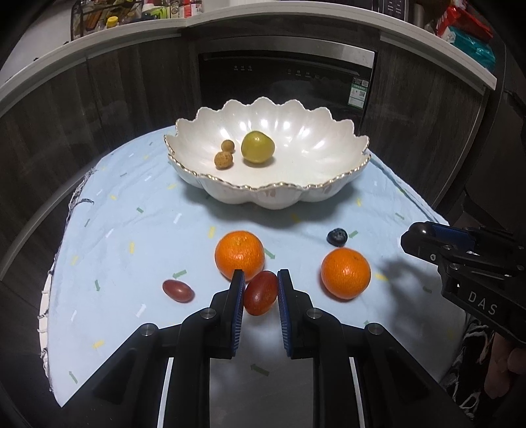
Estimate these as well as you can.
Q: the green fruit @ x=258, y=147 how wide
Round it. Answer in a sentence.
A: Measured across, the green fruit @ x=258, y=147 comes to 5 cm.
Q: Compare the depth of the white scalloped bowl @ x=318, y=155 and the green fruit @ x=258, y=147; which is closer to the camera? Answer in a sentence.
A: Weighing the white scalloped bowl @ x=318, y=155 against the green fruit @ x=258, y=147 for camera distance, the nearer is the green fruit.
